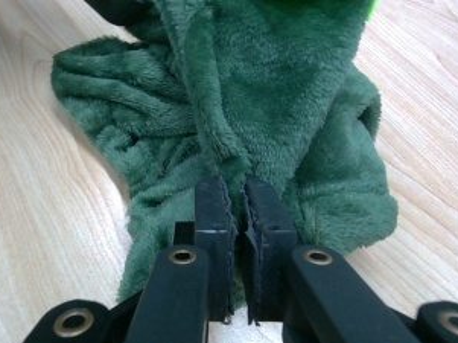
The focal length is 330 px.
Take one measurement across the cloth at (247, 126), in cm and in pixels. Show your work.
Physical size ≈ 12.4 cm
Edges: (105, 156), (379, 99)
Apparent size = √((379 − 105)² + (156 − 99)²) = 280 px
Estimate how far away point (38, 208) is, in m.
0.152
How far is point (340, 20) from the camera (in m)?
0.106
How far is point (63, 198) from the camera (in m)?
0.155
